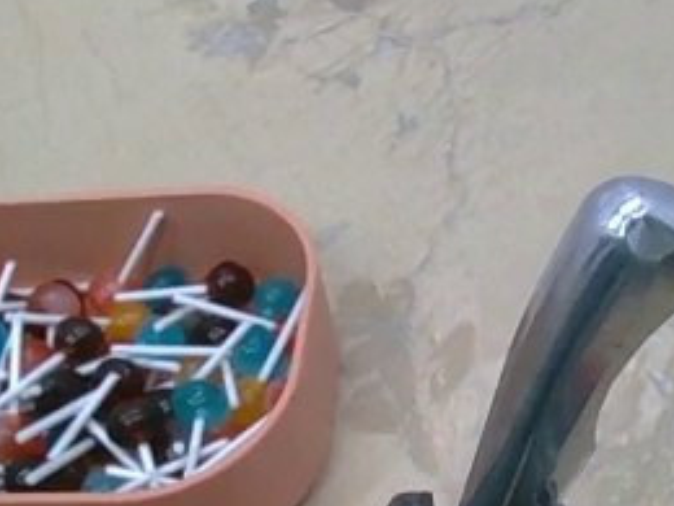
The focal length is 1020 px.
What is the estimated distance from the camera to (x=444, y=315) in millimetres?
310

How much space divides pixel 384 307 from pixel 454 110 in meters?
0.093

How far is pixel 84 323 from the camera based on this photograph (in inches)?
11.58

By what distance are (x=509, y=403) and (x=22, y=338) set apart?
0.211 metres

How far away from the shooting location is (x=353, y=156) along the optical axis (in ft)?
1.203

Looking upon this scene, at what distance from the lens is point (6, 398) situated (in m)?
0.277

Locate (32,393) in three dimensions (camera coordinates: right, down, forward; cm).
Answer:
(-7.8, 3.7, 27.7)

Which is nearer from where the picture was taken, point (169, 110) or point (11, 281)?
point (11, 281)

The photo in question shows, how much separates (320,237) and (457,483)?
0.349 feet

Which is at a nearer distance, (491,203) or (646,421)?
(646,421)

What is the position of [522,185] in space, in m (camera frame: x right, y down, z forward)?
(0.062, -0.022, 0.342)

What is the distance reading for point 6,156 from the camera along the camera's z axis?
0.403m

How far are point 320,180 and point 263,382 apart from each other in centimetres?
10.3

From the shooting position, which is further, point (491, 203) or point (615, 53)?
point (615, 53)

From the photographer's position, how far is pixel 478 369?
29.3 cm

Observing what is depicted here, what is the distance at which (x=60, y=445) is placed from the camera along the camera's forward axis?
271 millimetres

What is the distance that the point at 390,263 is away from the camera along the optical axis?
0.328 m

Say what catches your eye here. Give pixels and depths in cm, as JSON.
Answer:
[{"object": "metal scoop", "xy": [584, 325], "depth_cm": 10.2}]
